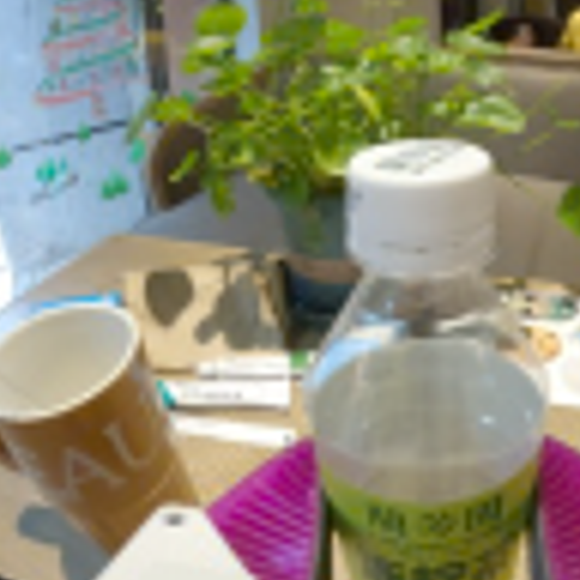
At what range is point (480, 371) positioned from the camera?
9.2 centimetres

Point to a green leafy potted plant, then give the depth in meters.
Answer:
(311, 93), 0.355 meters

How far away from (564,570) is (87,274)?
60.1 centimetres

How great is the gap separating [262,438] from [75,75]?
123.3cm

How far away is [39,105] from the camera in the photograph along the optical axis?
1.156 m

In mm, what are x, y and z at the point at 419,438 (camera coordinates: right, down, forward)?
(23, 28, 94)

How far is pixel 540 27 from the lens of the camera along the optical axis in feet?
9.917

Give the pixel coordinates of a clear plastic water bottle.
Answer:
[425, 407]

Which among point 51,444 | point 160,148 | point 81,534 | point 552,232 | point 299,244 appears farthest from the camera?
point 160,148

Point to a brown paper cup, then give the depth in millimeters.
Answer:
(75, 413), 194 millimeters

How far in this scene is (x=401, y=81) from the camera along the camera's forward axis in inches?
13.21

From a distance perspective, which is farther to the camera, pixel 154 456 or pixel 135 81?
pixel 135 81

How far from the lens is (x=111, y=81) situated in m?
1.350

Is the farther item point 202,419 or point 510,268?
point 510,268

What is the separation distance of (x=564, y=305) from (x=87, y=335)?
37.0cm

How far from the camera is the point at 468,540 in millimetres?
104

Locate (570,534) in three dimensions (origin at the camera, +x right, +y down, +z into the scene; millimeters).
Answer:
(53, 52, 89)

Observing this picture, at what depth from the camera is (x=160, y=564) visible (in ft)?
0.293

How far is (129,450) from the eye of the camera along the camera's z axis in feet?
0.711

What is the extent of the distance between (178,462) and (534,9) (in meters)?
5.875
